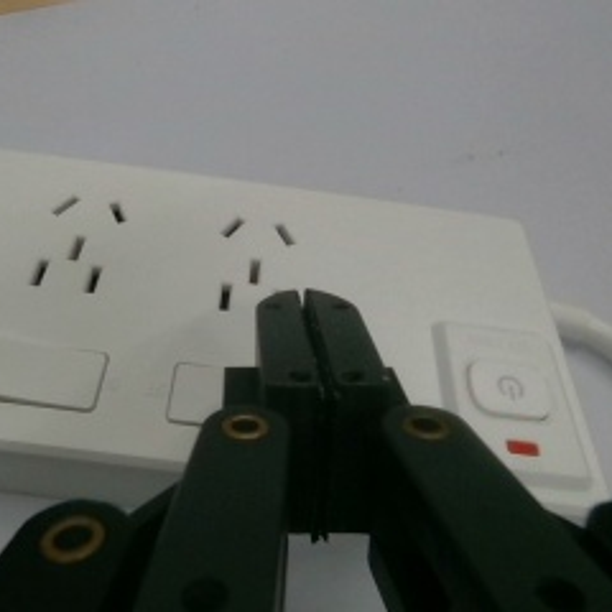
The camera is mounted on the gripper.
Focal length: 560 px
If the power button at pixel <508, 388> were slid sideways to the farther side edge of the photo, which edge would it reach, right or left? left
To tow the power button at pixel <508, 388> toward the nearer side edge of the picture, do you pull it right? yes
